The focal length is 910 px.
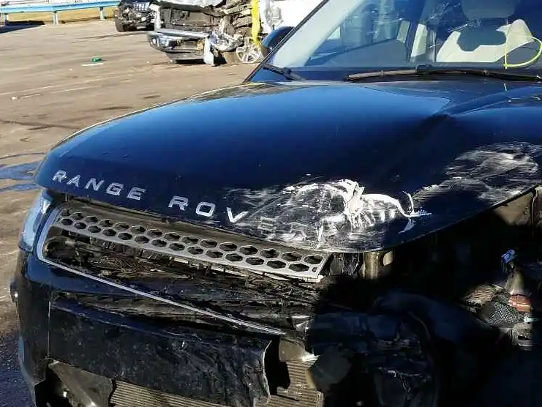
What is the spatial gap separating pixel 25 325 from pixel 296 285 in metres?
0.93

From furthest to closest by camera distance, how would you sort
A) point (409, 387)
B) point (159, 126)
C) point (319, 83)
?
point (319, 83)
point (159, 126)
point (409, 387)

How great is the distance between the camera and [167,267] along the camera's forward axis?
255 cm

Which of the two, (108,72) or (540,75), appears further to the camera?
(108,72)

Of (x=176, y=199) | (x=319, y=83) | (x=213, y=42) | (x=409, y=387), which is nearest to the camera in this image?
(x=409, y=387)

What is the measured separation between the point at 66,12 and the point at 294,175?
51083 mm

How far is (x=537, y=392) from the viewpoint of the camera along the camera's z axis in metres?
2.21

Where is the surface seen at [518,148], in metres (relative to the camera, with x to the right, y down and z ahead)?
(0.67, -0.15, 2.41)

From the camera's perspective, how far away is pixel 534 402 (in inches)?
86.7

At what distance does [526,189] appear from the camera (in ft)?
7.60

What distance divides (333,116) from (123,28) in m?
31.5

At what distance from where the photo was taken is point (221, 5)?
19.7 metres

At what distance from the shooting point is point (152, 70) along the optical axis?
19259 millimetres

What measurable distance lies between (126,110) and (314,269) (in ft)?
35.5

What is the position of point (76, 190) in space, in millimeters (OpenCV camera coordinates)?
(-557, -39, 2739)

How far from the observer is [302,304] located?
2280mm

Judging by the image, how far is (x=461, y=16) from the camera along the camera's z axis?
3700 millimetres

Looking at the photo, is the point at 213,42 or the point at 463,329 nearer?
the point at 463,329

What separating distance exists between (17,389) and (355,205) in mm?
2728

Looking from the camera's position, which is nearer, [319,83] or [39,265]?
[39,265]

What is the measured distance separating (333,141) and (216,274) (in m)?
0.47

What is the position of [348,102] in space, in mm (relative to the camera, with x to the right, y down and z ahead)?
(244, -320, 2873)

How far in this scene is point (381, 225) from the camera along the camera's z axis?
2.20 m
